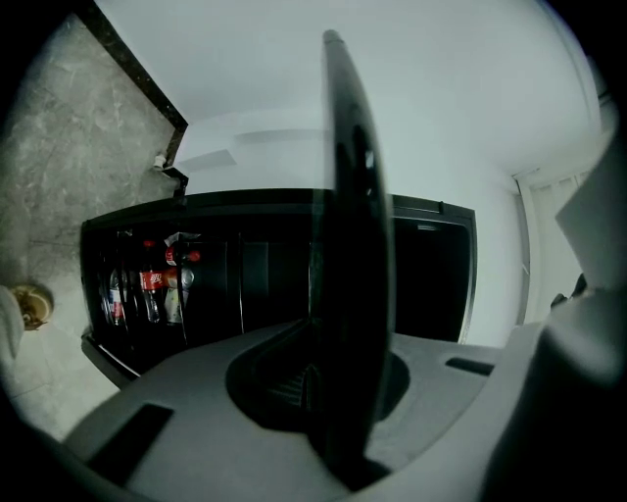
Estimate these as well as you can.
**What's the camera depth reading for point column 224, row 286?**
It's about 17.1 inches away.

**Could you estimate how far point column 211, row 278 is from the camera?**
Somewhere near 16.9 inches.

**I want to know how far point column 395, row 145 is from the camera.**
It's about 21.7 inches away.

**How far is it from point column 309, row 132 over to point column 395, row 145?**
Around 15.8 inches.

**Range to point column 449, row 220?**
I'd say 7.2 inches.

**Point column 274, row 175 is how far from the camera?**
Point column 274, row 175 sits about 22.2 inches away.

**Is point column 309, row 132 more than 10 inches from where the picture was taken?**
Yes

